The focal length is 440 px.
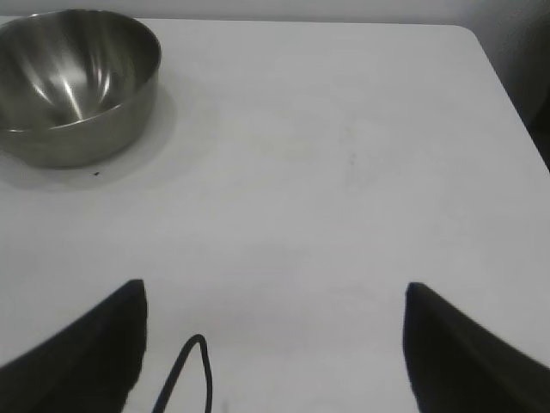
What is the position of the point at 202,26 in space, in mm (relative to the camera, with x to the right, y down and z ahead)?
(-113, -257, 667)

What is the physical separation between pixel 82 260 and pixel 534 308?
0.384 metres

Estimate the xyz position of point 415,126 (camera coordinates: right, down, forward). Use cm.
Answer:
(16.0, -8.3, 51.6)

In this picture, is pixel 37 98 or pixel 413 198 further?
pixel 37 98

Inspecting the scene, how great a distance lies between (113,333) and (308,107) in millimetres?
473

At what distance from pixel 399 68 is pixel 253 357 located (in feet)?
1.414

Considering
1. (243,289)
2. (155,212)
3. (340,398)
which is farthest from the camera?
(155,212)

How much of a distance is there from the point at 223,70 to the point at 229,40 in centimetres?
7.6

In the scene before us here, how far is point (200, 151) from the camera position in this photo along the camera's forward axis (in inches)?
19.13

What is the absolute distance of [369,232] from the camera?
0.413 meters

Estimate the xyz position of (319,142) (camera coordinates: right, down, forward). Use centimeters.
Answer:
(4.7, -6.2, 49.6)

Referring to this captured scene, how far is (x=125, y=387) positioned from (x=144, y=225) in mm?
334

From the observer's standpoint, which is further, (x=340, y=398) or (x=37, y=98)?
(x=37, y=98)

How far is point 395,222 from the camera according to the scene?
0.422 m

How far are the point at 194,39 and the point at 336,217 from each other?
0.374m

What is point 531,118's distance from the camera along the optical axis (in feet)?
2.630

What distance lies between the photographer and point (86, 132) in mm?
406

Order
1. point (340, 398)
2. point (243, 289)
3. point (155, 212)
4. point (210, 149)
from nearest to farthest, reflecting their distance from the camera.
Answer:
point (340, 398), point (243, 289), point (155, 212), point (210, 149)

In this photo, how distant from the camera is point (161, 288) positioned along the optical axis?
1.226 feet

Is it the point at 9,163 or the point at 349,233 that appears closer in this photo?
the point at 349,233

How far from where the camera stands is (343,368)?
1.086 ft

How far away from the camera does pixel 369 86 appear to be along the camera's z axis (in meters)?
0.567

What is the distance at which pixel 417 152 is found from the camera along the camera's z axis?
0.486 m
